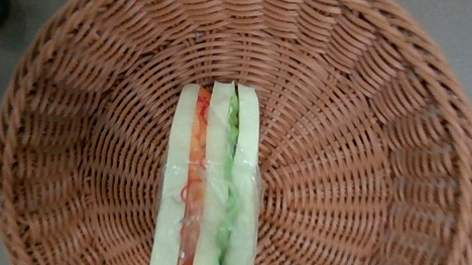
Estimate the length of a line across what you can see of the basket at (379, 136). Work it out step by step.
True span ≈ 29.2 cm
Edges: (5, 246), (470, 107)
Span in pixels = √((470 - 5)² + (246 - 107)²) = 485 px
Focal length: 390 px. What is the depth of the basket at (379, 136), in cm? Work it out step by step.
Distance from the camera = focal length × true span / span in pixels = 390 × 29.2 / 485 = 23.5 cm
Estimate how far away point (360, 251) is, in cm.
27.2
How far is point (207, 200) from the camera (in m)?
0.196
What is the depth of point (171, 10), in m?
0.240
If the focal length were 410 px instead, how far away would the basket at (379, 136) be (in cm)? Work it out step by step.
Distance from the camera = focal length × true span / span in pixels = 410 × 29.2 / 485 = 24.7 cm
